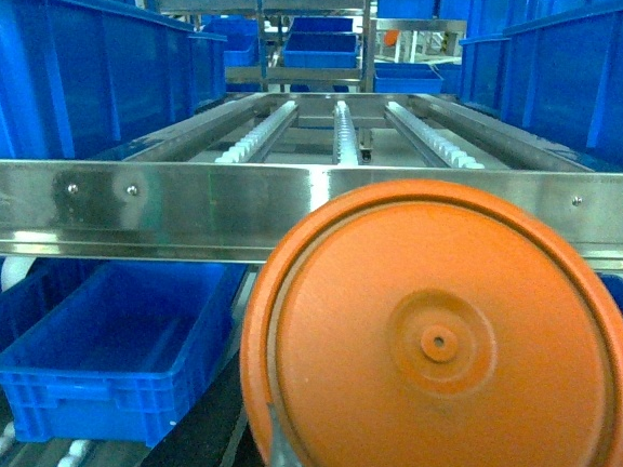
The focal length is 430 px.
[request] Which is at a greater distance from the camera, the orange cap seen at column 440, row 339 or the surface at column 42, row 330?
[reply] the surface at column 42, row 330
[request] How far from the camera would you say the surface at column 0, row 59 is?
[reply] about 374 mm
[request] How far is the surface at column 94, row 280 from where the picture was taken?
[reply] about 1004 mm
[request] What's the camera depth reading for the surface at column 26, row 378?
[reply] about 708 mm
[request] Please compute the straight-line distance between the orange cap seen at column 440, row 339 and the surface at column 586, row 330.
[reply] about 22 mm
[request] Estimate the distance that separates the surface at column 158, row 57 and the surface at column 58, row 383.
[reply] about 539 mm
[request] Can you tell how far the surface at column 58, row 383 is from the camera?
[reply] about 698 mm
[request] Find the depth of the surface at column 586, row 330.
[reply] about 66 mm
